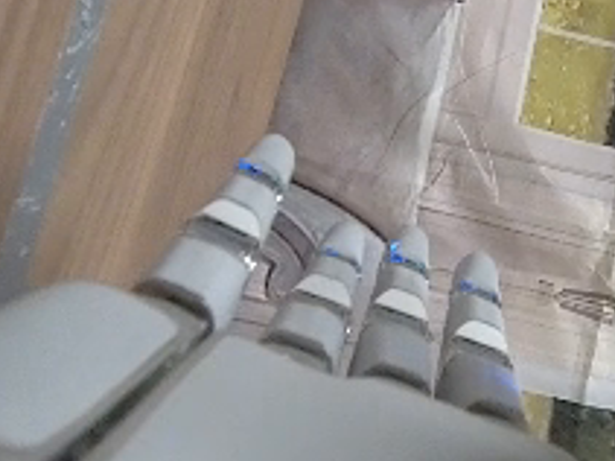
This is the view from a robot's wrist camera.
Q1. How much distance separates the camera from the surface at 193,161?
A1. 38.8 cm

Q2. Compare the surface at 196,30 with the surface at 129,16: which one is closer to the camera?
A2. the surface at 129,16

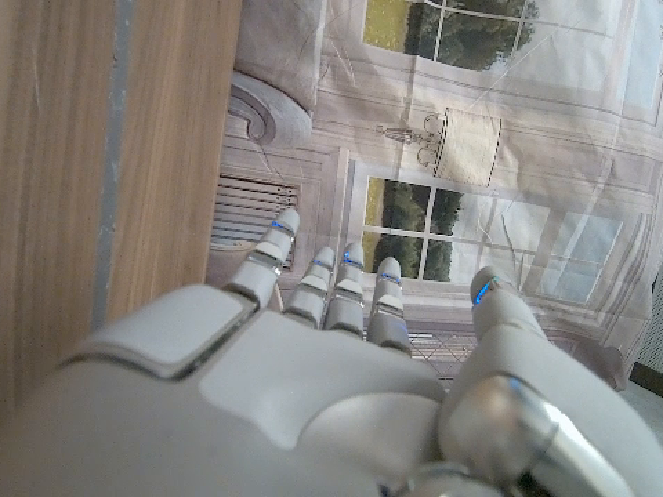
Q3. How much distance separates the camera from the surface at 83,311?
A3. 25.3 cm

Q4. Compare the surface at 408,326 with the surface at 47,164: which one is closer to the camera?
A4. the surface at 47,164

